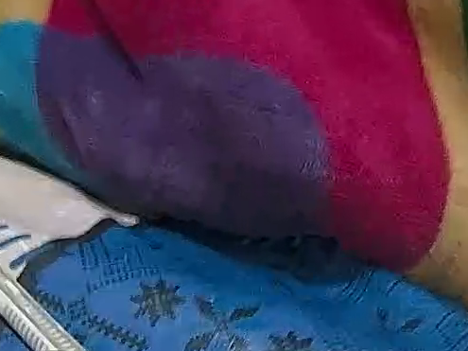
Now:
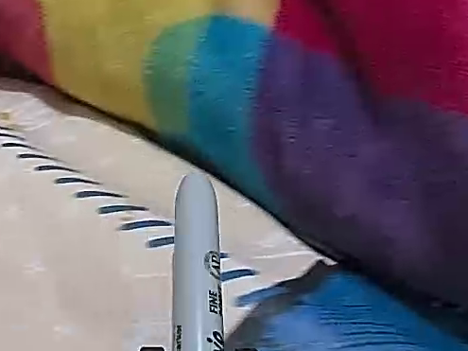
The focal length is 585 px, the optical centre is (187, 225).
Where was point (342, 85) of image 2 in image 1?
[105, 58]
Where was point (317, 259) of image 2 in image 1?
[105, 218]
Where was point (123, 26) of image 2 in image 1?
out of view
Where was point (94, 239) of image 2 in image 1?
out of view
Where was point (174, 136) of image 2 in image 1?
out of view
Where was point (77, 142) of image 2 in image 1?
out of view
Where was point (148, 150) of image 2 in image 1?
out of view
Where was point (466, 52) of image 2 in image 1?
out of view
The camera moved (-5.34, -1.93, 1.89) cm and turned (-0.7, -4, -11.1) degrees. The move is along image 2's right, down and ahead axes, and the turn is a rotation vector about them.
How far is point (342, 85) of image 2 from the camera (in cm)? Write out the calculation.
Same point in image 1: (105, 58)
Lens distortion: too large to triangulate
Estimated depth: about 18.1 cm
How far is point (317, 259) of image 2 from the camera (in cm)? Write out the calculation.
Same point in image 1: (105, 218)
Lens distortion: small
Corrected for the turn = (105, 218) rotated by (0.7, 4, 11.1) degrees = (150, 199)
Disparity in x = 150 - 317 = -167 px
Pixels from centre = 150 - 187 = -37 px
Depth = (focal length * move right - pixels from centre * move ahead) / disparity = (585 * (-5.34) - (-37) * 1.89) / (-167) = (-3123.9 - (-69.93)) / (-167) = -3053.97 / (-167) = 18.3 cm
